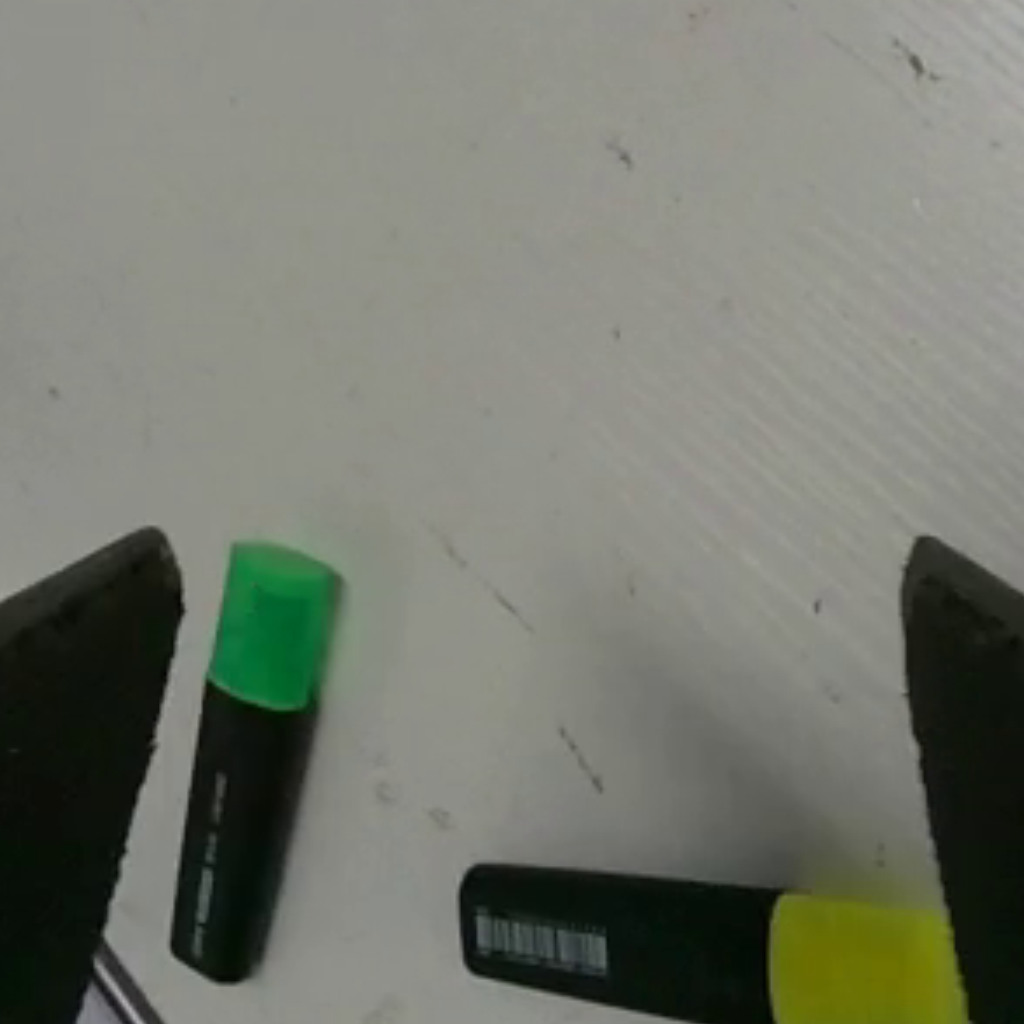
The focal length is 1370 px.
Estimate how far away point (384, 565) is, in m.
0.309
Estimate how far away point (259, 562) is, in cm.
31.1
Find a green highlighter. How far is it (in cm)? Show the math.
Location: (252, 754)
Endpoints: (211, 981), (289, 553)
Span in the image = √((289 − 211)² + (981 − 553)²) = 435 px
Real span ≈ 10.5 cm
Distance from the camera = focal length × real span / span in the image = 1370 × 10.5 / 435 = 33.1 cm
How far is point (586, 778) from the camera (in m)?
0.284
